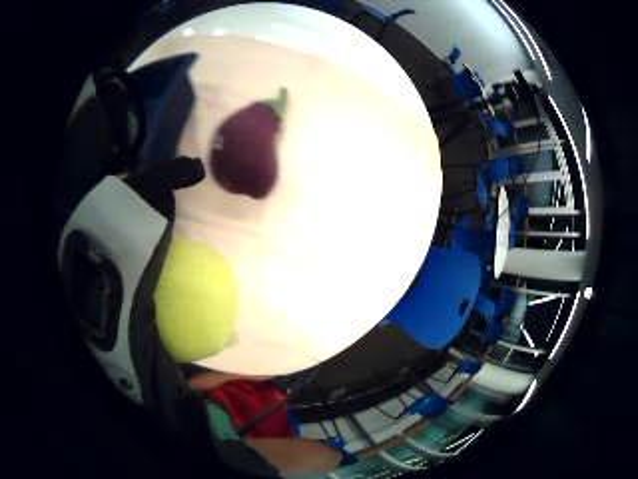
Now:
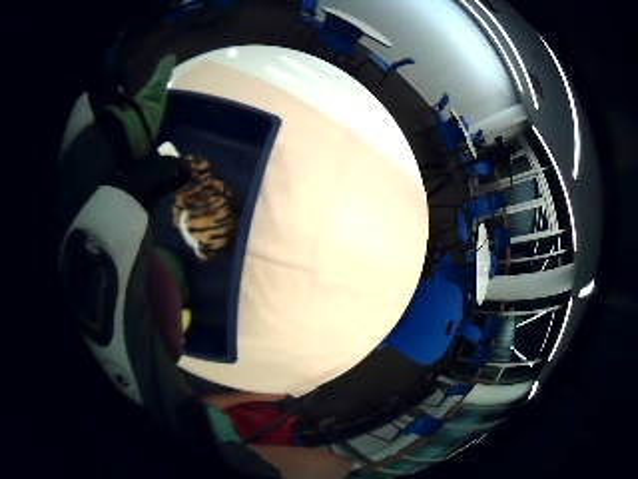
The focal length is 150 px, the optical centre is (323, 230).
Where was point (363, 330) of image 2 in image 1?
[353, 308]
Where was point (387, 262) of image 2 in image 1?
[386, 219]
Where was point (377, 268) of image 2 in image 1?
[371, 227]
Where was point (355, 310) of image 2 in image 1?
[339, 283]
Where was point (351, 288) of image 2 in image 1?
[330, 254]
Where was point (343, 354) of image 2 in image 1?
[326, 337]
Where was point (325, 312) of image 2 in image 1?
[292, 286]
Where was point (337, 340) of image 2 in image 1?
[315, 321]
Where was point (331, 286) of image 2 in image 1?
[298, 251]
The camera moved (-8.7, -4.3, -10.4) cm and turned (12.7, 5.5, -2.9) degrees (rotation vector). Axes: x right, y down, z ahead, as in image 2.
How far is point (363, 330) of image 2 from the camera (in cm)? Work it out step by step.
Match in image 1: (353, 308)
Lens distortion: too large to triangulate
Depth by eye ≈ 37.0 cm
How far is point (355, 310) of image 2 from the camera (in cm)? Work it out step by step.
Match in image 1: (339, 283)
Lens distortion: too large to triangulate
Depth by eye ≈ 36.1 cm
